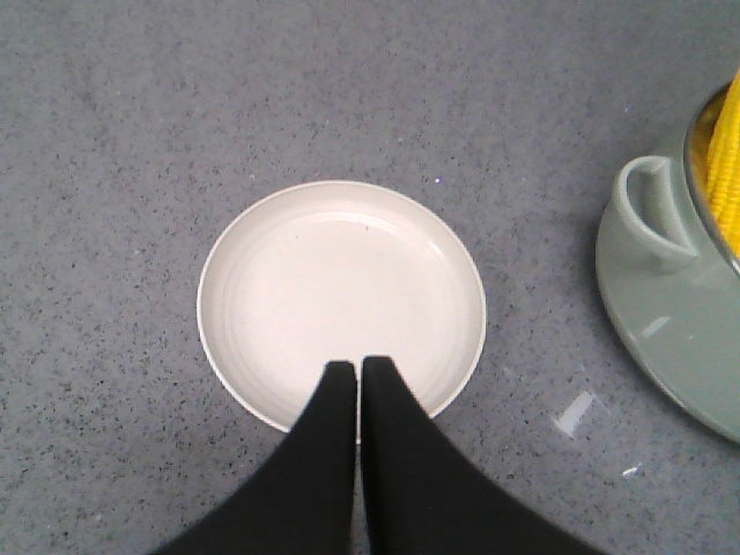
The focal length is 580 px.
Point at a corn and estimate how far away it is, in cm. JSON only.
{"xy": [723, 156], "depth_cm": 34.3}
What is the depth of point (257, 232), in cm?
41.7
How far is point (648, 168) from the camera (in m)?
0.352
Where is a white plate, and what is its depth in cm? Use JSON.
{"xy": [335, 271], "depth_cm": 42.0}
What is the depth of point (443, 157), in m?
0.496
